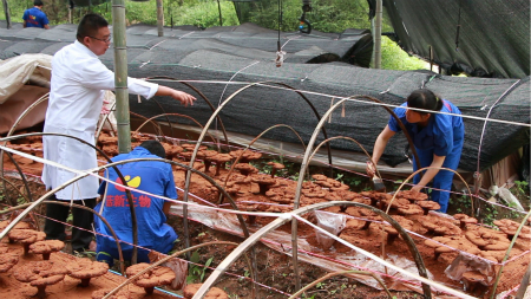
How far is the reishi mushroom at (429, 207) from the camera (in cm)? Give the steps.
Opposite edges: (417, 205), (439, 205)
Actual size: about 16.9 cm
Size in the image = 439 - 417 = 22 px
Focal length: about 450 px
Depth = focal length * actual size / size in the image = 450 * 16.9 / 22 = 345.7 cm
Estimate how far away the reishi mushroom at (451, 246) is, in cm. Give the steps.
Opposite edges: (424, 241), (479, 250)
Actual size: about 35.6 cm
Size in the image = sqrt((479 - 424)^2 + (250 - 241)^2) = 56 px
Depth = focal length * actual size / size in the image = 450 * 35.6 / 56 = 286.1 cm
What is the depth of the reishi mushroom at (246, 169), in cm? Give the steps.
Opposite edges: (234, 169), (257, 169)
Actual size: about 21.6 cm
Size in the image = 257 - 234 = 23 px
Depth = focal length * actual size / size in the image = 450 * 21.6 / 23 = 422.6 cm
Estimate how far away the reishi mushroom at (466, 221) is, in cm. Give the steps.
Opposite edges: (455, 219), (477, 219)
Actual size: about 16.0 cm
Size in the image = 477 - 455 = 22 px
Depth = focal length * actual size / size in the image = 450 * 16.0 / 22 = 327.3 cm
